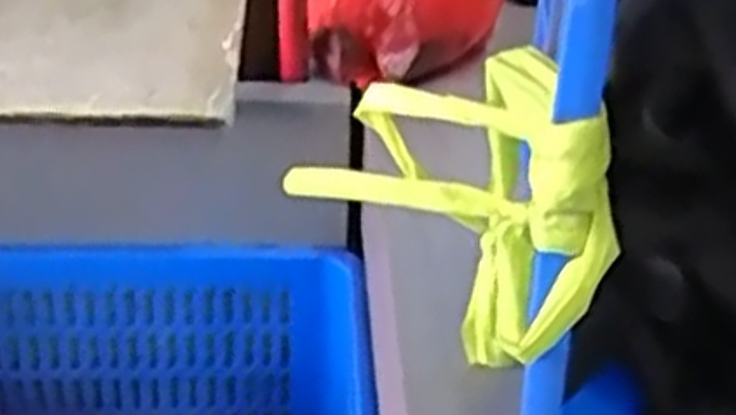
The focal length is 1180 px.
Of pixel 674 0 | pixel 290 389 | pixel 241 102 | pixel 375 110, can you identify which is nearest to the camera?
pixel 674 0

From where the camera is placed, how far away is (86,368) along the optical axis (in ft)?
3.349

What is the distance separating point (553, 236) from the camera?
0.464m

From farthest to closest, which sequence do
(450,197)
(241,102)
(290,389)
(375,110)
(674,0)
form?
(290,389) > (241,102) > (375,110) > (450,197) > (674,0)

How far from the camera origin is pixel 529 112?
499mm

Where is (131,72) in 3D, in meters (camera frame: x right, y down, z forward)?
(-0.179, -0.103, 0.916)

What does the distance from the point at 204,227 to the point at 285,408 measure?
170 mm

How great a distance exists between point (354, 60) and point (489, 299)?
0.350m

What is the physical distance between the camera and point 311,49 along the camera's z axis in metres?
0.942

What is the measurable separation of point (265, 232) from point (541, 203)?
0.528 metres

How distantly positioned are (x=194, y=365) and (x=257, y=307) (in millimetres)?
73

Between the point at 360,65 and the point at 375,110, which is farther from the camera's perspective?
the point at 360,65

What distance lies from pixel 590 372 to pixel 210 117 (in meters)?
0.407

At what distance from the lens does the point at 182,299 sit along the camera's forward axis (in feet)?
3.315

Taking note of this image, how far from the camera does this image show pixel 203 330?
101.0cm

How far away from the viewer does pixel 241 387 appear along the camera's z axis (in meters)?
1.030

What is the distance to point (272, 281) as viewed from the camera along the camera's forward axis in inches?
39.27

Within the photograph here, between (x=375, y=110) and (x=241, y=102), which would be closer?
(x=375, y=110)

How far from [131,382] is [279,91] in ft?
0.954

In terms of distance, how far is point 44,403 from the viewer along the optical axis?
1030 mm

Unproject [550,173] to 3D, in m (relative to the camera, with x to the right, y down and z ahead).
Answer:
(0.070, -0.013, 0.453)

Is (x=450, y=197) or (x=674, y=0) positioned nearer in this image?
(x=674, y=0)

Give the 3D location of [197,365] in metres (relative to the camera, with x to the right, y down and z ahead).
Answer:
(-0.143, 0.133, 1.018)
